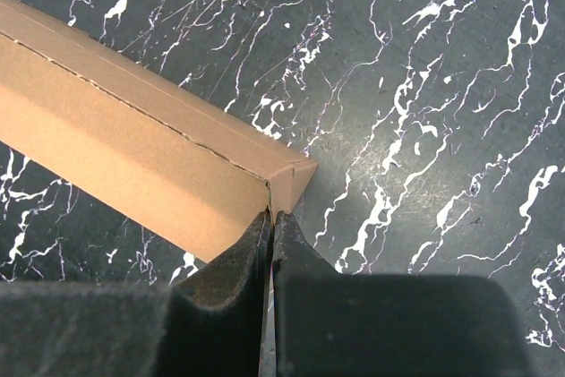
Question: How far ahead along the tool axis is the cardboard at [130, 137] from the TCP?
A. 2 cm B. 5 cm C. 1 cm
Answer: B

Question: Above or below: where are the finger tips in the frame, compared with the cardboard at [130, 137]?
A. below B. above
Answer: A

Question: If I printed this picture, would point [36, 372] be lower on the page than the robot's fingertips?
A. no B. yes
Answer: B

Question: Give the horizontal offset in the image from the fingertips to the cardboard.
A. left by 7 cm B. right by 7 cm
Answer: A

